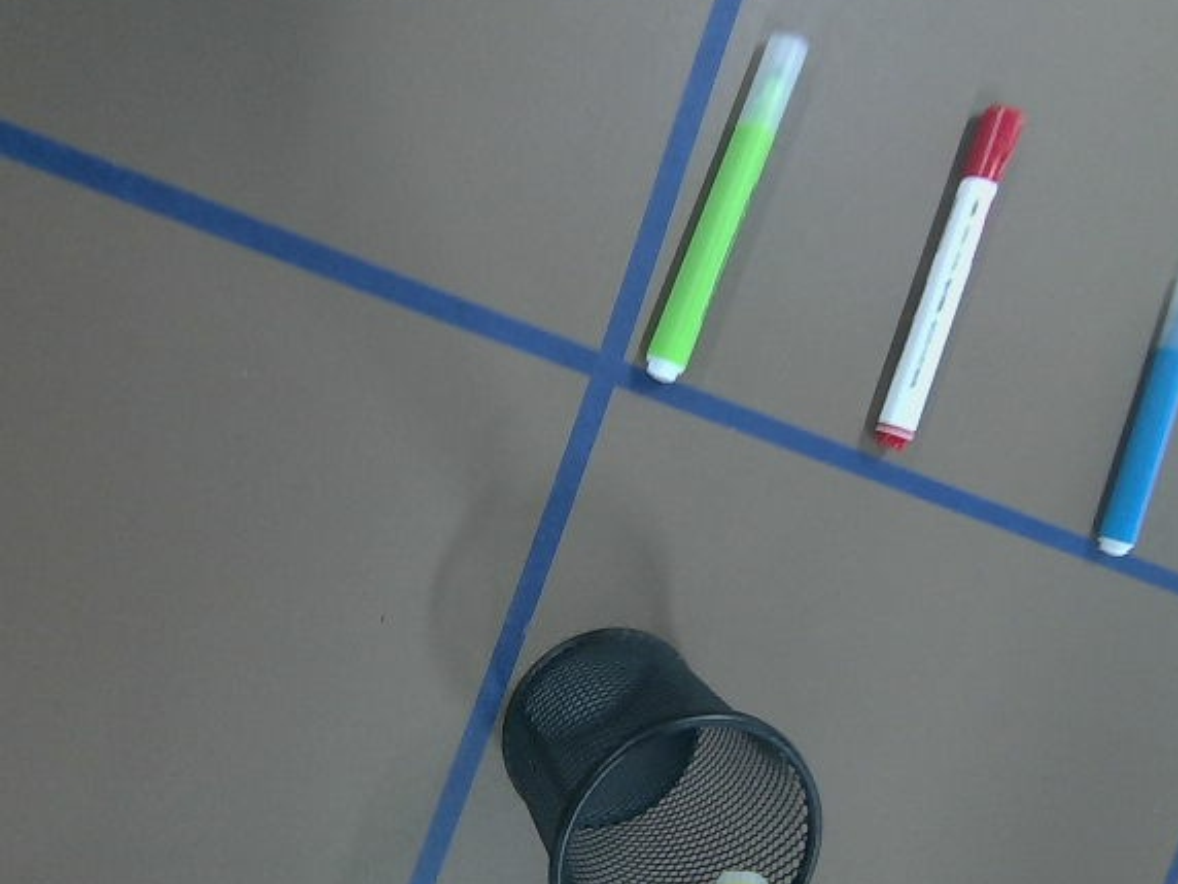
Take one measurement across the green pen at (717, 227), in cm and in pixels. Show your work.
True size: about 14.3 cm
Edges: (659, 379), (792, 33)
Size in the image = sqrt((792 - 659)^2 + (379 - 33)^2) = 371 px
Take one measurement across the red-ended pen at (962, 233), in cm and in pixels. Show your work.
True size: about 14.7 cm
Edges: (888, 446), (1007, 108)
Size in the image = sqrt((1007 - 888)^2 + (446 - 108)^2) = 358 px
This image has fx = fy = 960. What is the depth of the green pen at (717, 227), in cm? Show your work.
Depth = focal length * true size / size in the image = 960 * 14.3 / 371 = 37.0 cm
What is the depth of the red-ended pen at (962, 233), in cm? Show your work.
Depth = focal length * true size / size in the image = 960 * 14.7 / 358 = 39.4 cm
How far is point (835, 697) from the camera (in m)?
0.423
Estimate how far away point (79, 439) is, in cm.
30.8
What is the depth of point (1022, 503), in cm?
44.1
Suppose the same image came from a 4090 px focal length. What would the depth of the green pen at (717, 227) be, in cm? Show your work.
Depth = focal length * true size / size in the image = 4090 * 14.3 / 371 = 157.6 cm
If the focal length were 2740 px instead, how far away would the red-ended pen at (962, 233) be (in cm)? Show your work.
Depth = focal length * true size / size in the image = 2740 * 14.7 / 358 = 112.5 cm
